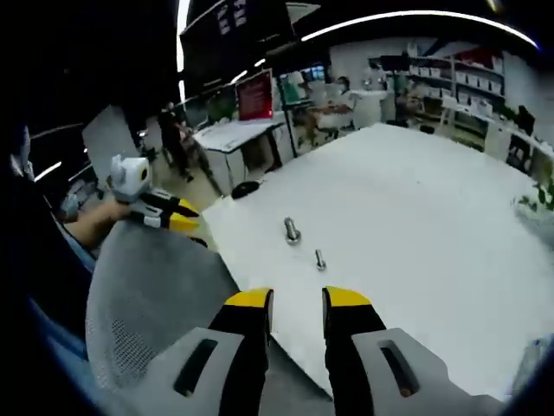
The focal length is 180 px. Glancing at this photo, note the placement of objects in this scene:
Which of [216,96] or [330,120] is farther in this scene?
[216,96]

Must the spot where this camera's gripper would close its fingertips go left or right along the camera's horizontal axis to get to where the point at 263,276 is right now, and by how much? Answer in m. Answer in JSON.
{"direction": "left", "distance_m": 0.065}

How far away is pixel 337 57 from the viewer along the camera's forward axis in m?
3.19

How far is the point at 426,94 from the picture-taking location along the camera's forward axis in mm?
2872

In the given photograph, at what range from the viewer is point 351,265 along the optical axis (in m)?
0.35

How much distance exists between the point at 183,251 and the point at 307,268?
0.28m

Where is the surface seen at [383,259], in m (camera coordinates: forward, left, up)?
(0.333, -0.198, -0.106)

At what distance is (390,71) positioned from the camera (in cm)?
272.4

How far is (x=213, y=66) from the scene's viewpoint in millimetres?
3350

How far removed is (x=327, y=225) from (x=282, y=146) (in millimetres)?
2155

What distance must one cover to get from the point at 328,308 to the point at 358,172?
60.7cm

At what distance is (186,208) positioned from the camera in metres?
0.33

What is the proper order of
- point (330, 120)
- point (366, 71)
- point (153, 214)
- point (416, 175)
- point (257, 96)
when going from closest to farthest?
point (153, 214), point (416, 175), point (257, 96), point (330, 120), point (366, 71)

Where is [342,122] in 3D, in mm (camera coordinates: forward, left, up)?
(2526, -832, 1326)

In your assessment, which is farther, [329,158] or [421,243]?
[329,158]

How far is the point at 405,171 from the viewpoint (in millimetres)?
561

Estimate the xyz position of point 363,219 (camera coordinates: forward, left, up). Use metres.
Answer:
(0.437, -0.191, -0.028)

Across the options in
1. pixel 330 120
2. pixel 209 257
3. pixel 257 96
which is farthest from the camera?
pixel 330 120

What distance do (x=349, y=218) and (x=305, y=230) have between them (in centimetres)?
11.6

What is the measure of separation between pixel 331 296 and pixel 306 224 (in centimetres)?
38.3

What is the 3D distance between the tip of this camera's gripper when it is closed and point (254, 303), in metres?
0.05

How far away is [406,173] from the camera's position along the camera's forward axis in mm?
546

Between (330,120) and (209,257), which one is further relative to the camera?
(330,120)

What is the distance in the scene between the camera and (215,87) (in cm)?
371.9

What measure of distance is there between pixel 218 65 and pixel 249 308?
208.21 inches

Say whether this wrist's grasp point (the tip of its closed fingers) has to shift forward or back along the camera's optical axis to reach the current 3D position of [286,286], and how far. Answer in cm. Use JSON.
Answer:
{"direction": "forward", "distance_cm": 21.9}

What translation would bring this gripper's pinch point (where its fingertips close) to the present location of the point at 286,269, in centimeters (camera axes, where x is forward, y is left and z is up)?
(25.1, 1.4, -7.7)
